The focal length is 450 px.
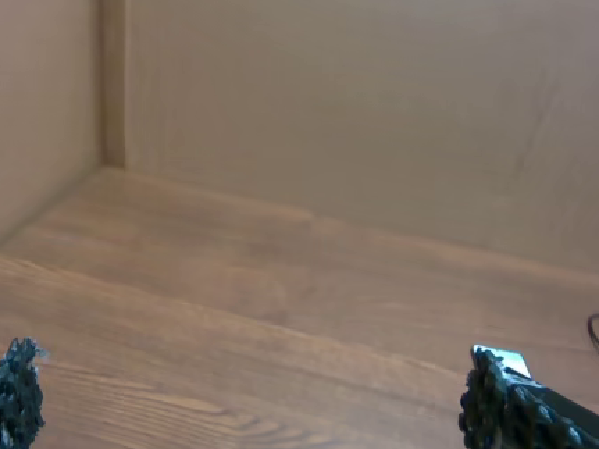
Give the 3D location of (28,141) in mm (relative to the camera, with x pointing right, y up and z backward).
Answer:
(-481, 148, -757)

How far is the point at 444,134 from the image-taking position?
35.11 inches

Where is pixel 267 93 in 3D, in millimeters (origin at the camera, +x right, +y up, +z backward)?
(-66, 262, -901)

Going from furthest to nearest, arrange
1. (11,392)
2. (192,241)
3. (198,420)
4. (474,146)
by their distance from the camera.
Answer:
(474,146)
(192,241)
(198,420)
(11,392)

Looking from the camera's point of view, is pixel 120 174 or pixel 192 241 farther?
pixel 120 174

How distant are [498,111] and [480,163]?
0.335 feet

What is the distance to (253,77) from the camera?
891 millimetres

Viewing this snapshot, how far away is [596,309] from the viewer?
0.867 meters

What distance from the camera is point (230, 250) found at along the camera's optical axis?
0.828 m

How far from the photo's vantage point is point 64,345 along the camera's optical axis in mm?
581

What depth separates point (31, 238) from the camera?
0.755 m

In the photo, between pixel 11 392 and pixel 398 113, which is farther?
pixel 398 113

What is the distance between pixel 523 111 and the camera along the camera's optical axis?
85.4cm

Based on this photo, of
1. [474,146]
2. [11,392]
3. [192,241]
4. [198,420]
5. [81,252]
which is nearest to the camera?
[11,392]

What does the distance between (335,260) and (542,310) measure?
37.1 cm

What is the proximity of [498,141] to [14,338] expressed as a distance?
874mm

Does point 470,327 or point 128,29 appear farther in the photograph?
point 128,29

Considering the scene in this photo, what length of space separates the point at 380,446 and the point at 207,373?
230 mm

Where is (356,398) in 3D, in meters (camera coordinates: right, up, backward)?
(0.073, -0.227, -0.599)

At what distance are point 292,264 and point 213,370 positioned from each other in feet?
0.911

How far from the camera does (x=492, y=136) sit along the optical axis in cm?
88.2

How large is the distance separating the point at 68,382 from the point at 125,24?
69.5 centimetres

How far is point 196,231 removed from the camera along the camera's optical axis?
0.863 m
